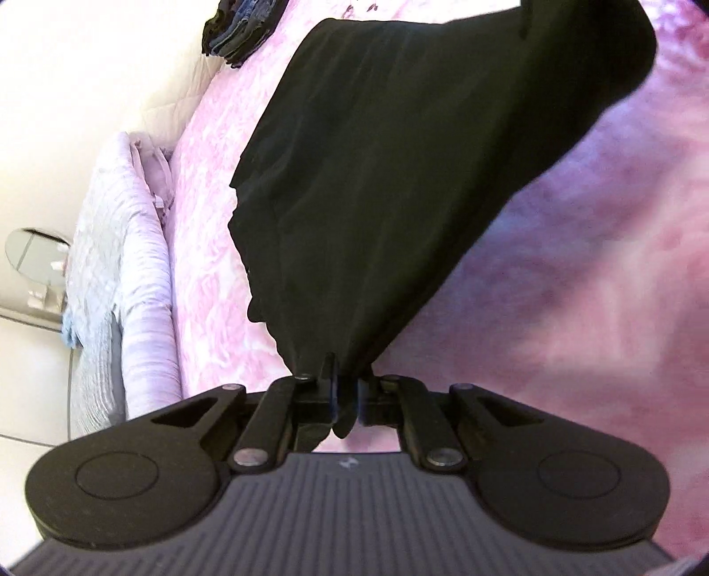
the spot at column 485, row 268 camera depth: 7.8 inches
the spot at column 108, row 254–the spot at column 510, row 220 distance: 38.2 inches
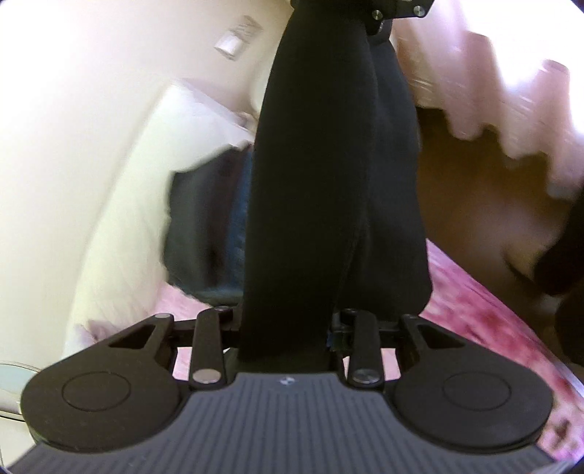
the spot at column 207, row 209 camera depth: 19.7 inches
the spot at column 207, row 209–the spot at column 129, row 285 distance: 16.7 inches
